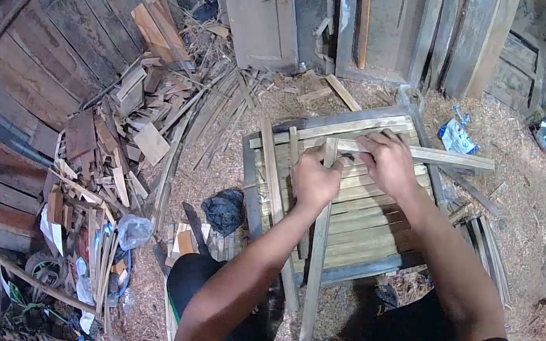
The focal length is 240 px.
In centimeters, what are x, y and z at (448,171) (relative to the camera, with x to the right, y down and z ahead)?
(61.2, -1.7, 68.2)

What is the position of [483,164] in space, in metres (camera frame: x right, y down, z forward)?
(0.428, -0.030, 0.355)

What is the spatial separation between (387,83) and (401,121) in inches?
20.98

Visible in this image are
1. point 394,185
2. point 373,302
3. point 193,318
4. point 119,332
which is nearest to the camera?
point 193,318

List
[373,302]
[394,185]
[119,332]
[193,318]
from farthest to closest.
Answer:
[119,332] > [373,302] > [394,185] > [193,318]

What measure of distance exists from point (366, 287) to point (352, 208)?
383 millimetres

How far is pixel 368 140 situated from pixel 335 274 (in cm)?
25.5

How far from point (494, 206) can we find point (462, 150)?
0.817 feet

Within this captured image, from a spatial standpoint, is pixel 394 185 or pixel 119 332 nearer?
pixel 394 185

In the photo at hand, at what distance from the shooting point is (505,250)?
1.707ft

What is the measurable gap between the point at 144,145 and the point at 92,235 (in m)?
0.561

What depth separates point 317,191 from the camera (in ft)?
1.181

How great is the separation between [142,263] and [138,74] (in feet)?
3.244

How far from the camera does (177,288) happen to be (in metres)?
0.347

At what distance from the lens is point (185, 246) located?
2.757 feet

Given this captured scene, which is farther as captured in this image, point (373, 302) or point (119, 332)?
point (119, 332)

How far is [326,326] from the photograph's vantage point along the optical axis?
24.57 inches

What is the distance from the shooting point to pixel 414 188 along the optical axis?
1.152ft

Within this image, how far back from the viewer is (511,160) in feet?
2.015

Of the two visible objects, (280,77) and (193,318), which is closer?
(193,318)

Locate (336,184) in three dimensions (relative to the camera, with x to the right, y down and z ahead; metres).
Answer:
(0.102, 0.022, 0.379)

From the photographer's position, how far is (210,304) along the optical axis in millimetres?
270

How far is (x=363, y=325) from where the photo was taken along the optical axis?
0.564 metres
